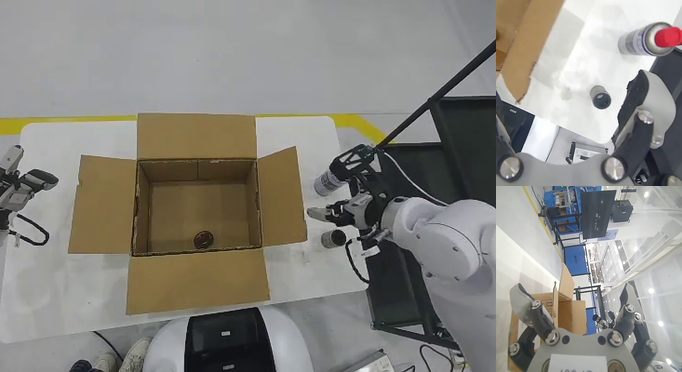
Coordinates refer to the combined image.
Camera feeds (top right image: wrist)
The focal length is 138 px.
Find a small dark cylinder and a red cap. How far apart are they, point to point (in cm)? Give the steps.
Small dark cylinder: pixel (600, 98), depth ≈ 37.2 cm
Red cap: pixel (669, 37), depth ≈ 21.5 cm
Difference in the image plane ≈ 14.8 cm
Depth difference = 37.2 - 21.5 = 15.7 cm
Distance = √(difference in the image plane² + depth difference²) = √(14.8² + 15.7²) = 21.6 cm
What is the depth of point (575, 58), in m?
0.43
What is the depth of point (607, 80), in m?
0.43
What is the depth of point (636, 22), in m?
0.40
